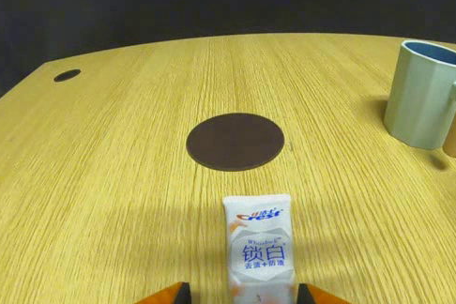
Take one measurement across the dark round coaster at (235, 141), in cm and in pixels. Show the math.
Actual span ≈ 9.6 cm
Opposite edges: (186, 142), (284, 142)
Span in the image = 284 - 186 = 98 px
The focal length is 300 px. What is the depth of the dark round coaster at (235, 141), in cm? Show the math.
Depth = focal length × actual span / span in the image = 300 × 9.6 / 98 = 29.4 cm
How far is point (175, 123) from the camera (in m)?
0.327
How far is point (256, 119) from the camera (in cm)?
31.9
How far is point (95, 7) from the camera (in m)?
0.520
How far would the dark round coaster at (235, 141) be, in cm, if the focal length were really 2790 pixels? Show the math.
Depth = focal length × actual span / span in the image = 2790 × 9.6 / 98 = 273.3 cm
